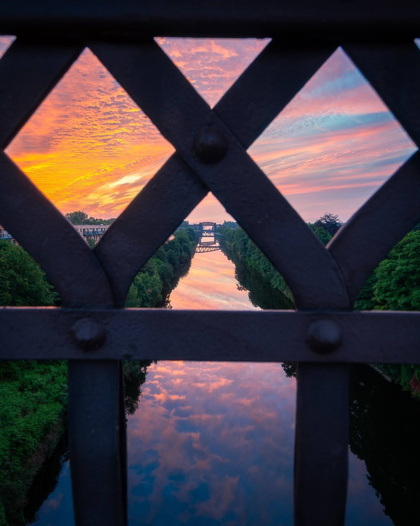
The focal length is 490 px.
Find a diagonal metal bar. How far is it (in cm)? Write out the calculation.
Position in the image: (228, 174)
Endpoints: (96, 43), (342, 306)
Size in the image = √((342 − 96)² + (306 − 43)²) = 360 px
True size ≈ 45.0 cm
Distance from the camera = focal length × true size ÷ size in the image = 490 × 45.0 ÷ 360 = 61.2 cm
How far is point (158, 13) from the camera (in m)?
0.607
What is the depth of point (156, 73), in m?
0.608
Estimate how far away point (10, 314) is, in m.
0.609
